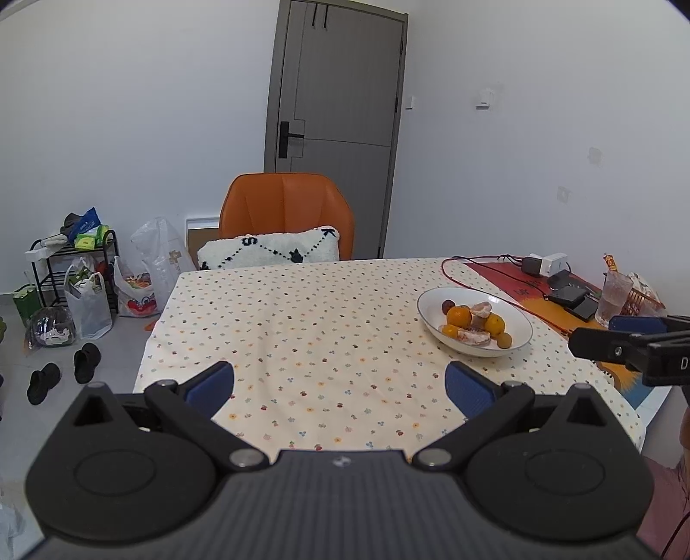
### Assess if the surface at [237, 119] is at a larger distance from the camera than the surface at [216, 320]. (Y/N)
Y.

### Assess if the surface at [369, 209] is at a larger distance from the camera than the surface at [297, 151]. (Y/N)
Y.

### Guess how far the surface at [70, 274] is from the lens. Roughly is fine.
Approximately 5 ft.

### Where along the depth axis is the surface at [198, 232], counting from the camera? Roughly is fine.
Approximately 6 ft.

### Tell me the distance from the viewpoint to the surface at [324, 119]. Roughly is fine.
Approximately 6 ft.

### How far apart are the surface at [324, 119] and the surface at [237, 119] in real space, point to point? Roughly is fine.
Approximately 2 ft.

